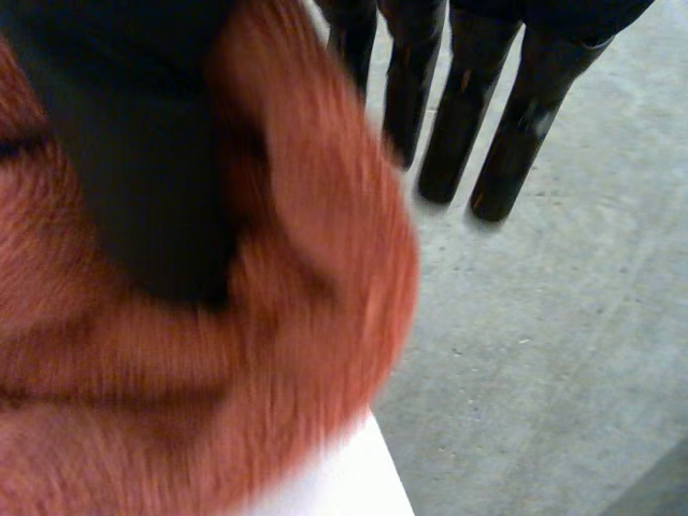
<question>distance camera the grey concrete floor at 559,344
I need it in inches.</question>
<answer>approximately 26.3 inches</answer>
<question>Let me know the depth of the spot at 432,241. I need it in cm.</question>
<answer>approximately 56.0 centimeters</answer>
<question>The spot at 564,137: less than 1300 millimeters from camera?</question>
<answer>yes</answer>
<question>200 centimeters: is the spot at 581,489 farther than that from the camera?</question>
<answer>no</answer>
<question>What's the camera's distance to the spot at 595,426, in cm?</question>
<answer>approximately 75.2 centimeters</answer>
